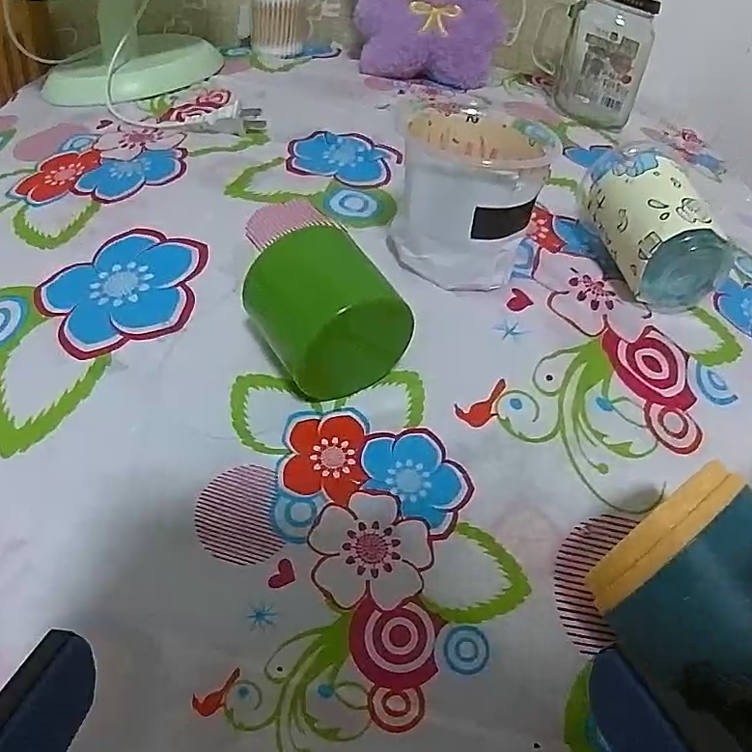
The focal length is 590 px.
Which is nearer in depth, the cotton swab pot at x=281, y=20 or the black label at x=501, y=221?
=> Comparing how far the cotton swab pot at x=281, y=20 and the black label at x=501, y=221 are from the camera, the nearer is the black label.
How wide is the green cup at x=329, y=310 from the gripper's point of view?
=> The estimated width of the green cup at x=329, y=310 is 6.9 cm.
Where along the depth axis is the green cup at x=329, y=310, counting from the camera?
=> In camera coordinates, the green cup at x=329, y=310 has a depth of 19.5 cm.
